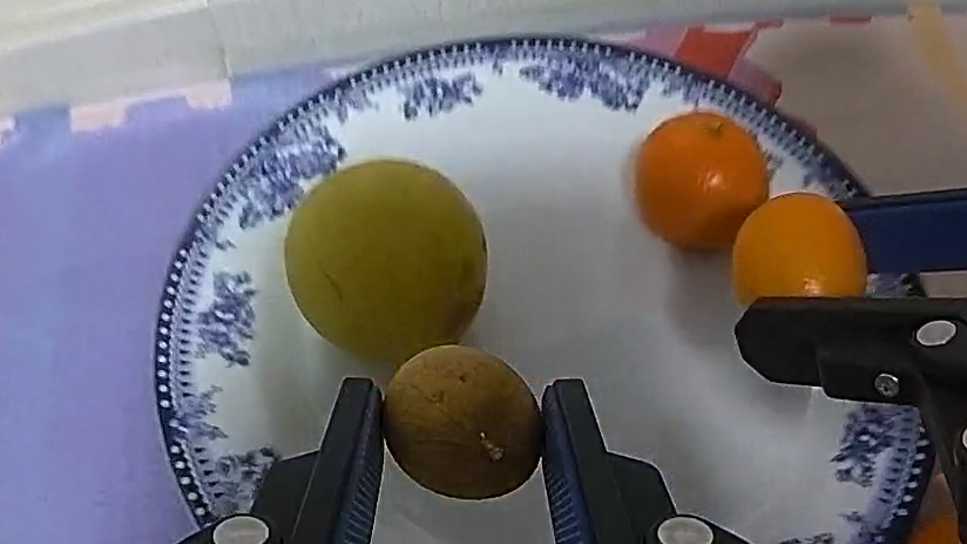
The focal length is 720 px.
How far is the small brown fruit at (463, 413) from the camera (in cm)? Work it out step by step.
Physical size ≈ 2.6 cm
Opposite edges: (463, 347), (463, 499)
Size in pixels = 499 - 347 = 152 px
Distance from the camera = focal length × physical size / size in pixels = 720 × 2.6 / 152 = 12.3 cm
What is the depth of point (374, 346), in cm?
16.4
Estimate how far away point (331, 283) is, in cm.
15.9
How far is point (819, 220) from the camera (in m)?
0.14
